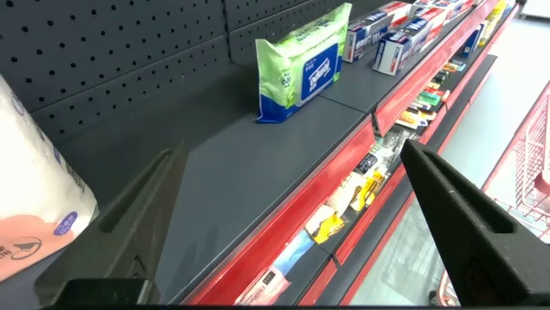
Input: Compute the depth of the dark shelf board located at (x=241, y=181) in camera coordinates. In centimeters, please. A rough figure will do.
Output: Approx. 32 centimeters
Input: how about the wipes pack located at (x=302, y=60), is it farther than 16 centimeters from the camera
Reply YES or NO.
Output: YES
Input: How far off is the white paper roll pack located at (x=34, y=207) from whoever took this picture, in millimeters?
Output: Approx. 231 millimeters
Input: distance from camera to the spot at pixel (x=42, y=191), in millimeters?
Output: Approx. 231 millimeters
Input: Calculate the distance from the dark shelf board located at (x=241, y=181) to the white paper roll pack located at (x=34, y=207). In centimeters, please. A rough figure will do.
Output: Approx. 18 centimeters
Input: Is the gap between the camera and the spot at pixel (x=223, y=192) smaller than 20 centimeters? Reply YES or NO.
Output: NO
